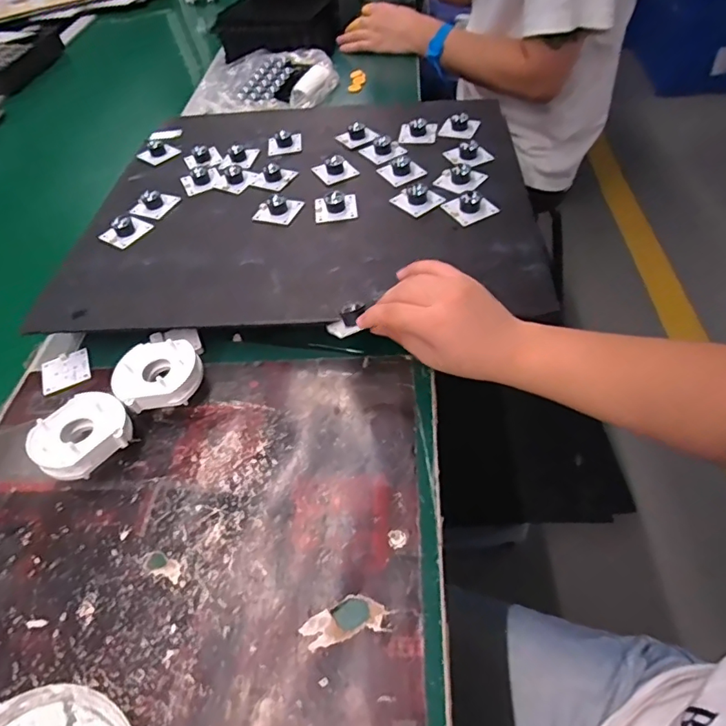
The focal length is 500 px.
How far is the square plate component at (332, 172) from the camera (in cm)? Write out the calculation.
Edges: (311, 168), (359, 174)
True size ≈ 5.6 cm
Apparent size = √((359 - 311)² + (174 - 168)²) = 48 px
Depth = focal length · true size / apparent size = 500 · 5.6 / 48 = 58.3 cm
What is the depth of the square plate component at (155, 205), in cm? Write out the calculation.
Edges: (129, 211), (181, 199)
True size ≈ 6.1 cm
Apparent size = √((181 - 129)² + (211 - 199)²) = 53 px
Depth = focal length · true size / apparent size = 500 · 6.1 / 53 = 57.5 cm
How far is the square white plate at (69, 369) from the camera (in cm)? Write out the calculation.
Edges: (41, 380), (89, 361)
True size ≈ 4.9 cm
Apparent size = √((89 - 41)² + (380 - 361)²) = 52 px
Depth = focal length · true size / apparent size = 500 · 4.9 / 52 = 47.1 cm
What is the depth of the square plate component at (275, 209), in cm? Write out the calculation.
Edges: (252, 219), (304, 202)
True size ≈ 6.0 cm
Apparent size = √((304 - 252)² + (219 - 202)²) = 55 px
Depth = focal length · true size / apparent size = 500 · 6.0 / 55 = 54.5 cm
